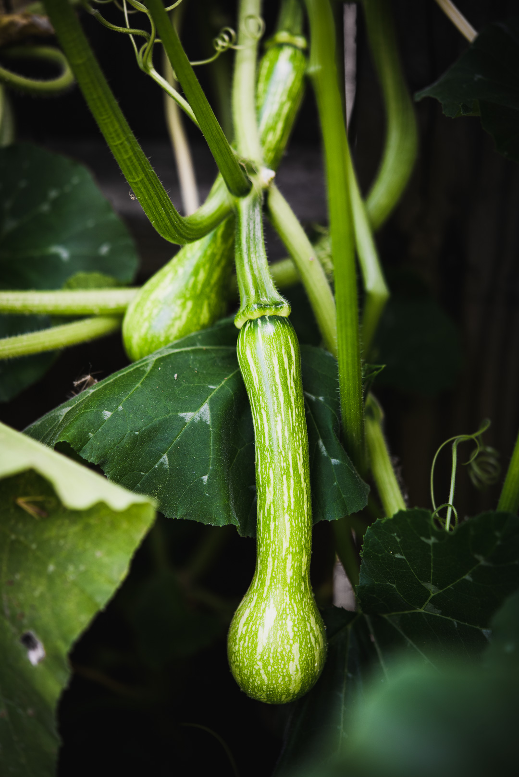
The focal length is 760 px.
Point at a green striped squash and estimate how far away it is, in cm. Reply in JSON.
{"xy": [283, 528], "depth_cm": 33.0}
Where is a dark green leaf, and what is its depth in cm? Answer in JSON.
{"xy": [199, 431], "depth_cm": 36.3}
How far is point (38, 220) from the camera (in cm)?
54.1
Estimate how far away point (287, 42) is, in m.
0.457
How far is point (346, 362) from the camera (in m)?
0.349
